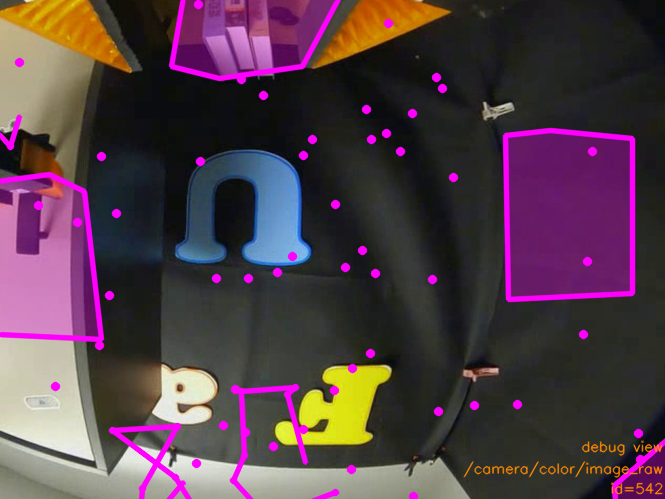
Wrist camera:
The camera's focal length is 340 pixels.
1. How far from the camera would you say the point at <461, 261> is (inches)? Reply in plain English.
Estimated at 31.2 inches.
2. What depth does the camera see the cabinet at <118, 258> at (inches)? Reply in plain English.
It's roughly 14.6 inches from the lens.
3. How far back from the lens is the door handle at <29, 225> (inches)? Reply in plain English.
9.0 inches.
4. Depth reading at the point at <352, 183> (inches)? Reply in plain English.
Depth: 30.0 inches.
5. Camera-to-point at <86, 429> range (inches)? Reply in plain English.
It's 11.0 inches away.
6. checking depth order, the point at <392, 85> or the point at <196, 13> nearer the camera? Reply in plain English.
The point at <196, 13>.
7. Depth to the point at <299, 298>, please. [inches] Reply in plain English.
Maybe 30.4 inches.
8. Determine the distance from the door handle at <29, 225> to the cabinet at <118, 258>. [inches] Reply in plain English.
Around 5.9 inches, point to point.
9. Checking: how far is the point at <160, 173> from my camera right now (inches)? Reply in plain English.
It's roughly 21.7 inches from the lens.
